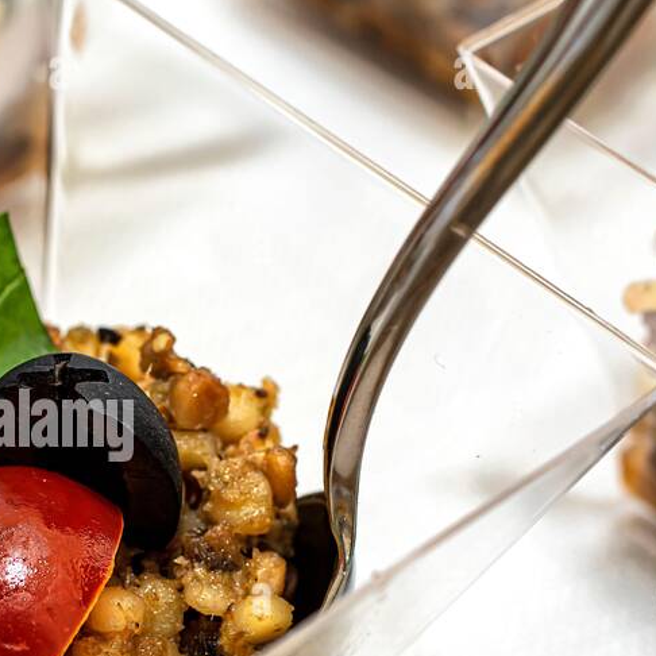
The whole black olive at 88,438 closer than the point at 74,280?
yes
Which is closer to the camera if you compare the appetizer portion at 14,543 and the point at 292,315?
the appetizer portion at 14,543
What's the depth to the point at 110,49?
about 22.6 cm
distance camera the point at 258,564
about 19.5 cm
What is the distance between the appetizer portion at 14,543 and the whole black olive at 88,438, measured point to point?
about 1.0 cm
Say how far the point at 74,280 is from the point at 258,564.
about 4.7 cm
